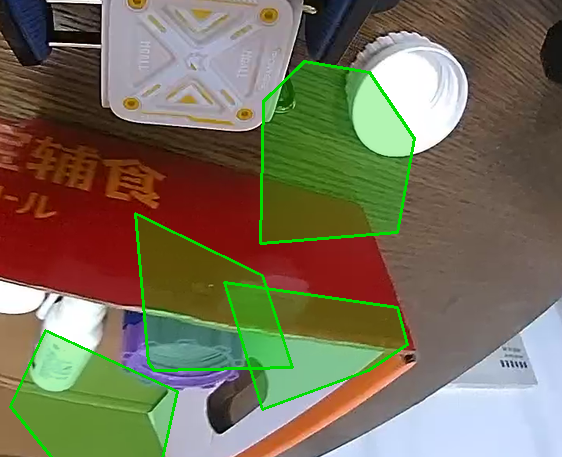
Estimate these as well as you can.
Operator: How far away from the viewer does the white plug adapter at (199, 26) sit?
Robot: 92 mm, roughly.
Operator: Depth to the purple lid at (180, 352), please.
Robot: Around 196 mm.
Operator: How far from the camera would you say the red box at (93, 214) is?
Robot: Around 120 mm.
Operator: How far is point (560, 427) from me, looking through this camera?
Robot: Somewhere near 952 mm.
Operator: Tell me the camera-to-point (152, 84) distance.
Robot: 101 mm, roughly.
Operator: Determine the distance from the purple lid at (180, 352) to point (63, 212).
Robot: The distance is about 100 mm.
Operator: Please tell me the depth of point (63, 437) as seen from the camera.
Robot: Looks like 271 mm.
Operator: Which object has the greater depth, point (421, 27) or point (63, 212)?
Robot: Looks like point (421, 27).
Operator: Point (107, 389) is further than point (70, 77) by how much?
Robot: Roughly 161 mm farther from the camera.
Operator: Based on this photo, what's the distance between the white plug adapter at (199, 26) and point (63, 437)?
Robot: Just about 283 mm.
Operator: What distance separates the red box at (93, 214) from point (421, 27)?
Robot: About 116 mm.
